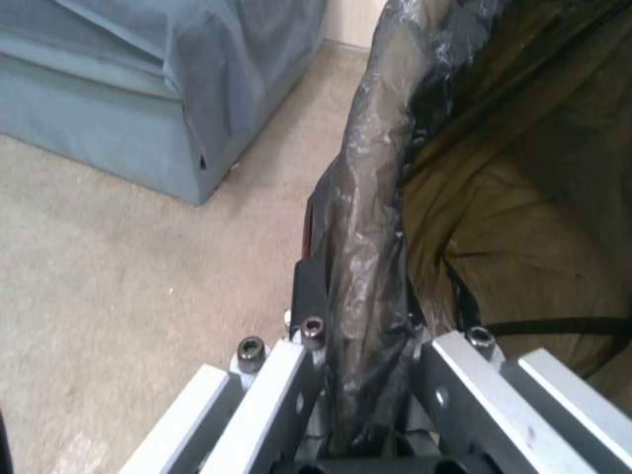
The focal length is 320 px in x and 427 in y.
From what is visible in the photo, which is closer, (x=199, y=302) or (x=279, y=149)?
(x=199, y=302)

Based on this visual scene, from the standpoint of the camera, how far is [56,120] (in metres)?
0.619

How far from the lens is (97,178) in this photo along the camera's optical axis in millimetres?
624

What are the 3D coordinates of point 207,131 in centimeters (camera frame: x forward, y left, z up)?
(46.7, 15.6, 12.1)

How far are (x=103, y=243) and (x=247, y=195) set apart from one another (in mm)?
251

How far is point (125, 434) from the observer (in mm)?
376

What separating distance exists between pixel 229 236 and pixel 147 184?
19.5 cm

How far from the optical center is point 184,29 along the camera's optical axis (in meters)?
0.396

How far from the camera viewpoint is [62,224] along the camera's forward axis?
0.549 metres

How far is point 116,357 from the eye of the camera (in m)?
0.424

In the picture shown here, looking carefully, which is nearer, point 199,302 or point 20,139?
point 199,302

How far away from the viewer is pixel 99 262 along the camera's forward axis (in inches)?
20.07

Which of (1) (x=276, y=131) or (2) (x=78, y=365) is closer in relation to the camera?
(2) (x=78, y=365)

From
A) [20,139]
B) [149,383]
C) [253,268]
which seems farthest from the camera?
[20,139]

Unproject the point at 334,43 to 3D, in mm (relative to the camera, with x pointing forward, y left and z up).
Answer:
(1099, -72, 514)

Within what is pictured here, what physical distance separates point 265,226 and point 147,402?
0.919 ft

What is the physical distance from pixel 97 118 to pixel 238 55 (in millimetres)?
281

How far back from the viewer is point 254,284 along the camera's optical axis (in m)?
0.512

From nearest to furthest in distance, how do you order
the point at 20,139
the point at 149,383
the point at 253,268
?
the point at 149,383, the point at 253,268, the point at 20,139

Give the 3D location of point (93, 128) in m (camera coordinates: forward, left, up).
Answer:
(0.579, 0.403, 0.156)

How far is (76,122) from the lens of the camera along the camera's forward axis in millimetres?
587

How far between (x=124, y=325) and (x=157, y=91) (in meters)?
0.253

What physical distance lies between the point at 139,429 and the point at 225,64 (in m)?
0.378
